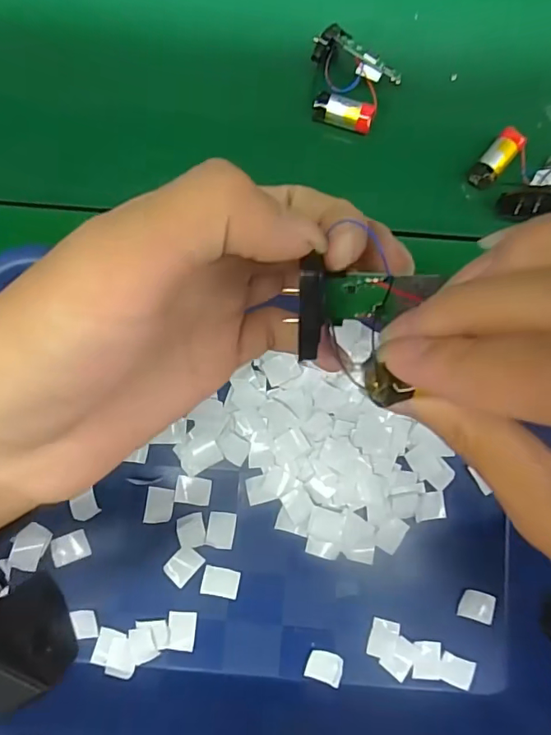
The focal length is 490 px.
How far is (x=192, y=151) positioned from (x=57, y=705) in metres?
0.421

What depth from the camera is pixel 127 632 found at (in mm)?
271

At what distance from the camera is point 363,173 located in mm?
334

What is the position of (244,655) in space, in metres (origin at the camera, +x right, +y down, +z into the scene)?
(-0.017, 0.160, 0.273)

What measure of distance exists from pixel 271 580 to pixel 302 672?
5.2 centimetres

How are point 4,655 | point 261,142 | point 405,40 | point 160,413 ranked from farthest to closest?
point 261,142, point 405,40, point 160,413, point 4,655

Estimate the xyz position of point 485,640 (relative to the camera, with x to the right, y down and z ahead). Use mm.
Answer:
(116, 151, 273)

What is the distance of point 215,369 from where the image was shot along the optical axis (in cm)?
17.4

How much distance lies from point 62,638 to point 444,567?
8.20 inches

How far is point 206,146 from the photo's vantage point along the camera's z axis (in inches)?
17.85

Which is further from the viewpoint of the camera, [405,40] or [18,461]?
[405,40]

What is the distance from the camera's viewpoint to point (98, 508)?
277mm

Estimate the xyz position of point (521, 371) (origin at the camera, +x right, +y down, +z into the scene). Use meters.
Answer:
(0.049, 0.001, 0.097)

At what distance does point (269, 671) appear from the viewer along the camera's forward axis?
0.272m

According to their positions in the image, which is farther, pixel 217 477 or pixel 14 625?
pixel 217 477

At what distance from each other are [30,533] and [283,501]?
0.467 feet

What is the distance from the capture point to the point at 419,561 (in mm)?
278

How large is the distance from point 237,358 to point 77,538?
6.60 inches

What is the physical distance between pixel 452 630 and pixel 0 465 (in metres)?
0.254

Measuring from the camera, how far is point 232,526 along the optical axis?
27.8cm

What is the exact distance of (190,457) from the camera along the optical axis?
279 millimetres

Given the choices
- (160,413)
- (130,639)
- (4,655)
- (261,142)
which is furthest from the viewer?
(261,142)

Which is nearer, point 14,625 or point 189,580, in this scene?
point 14,625
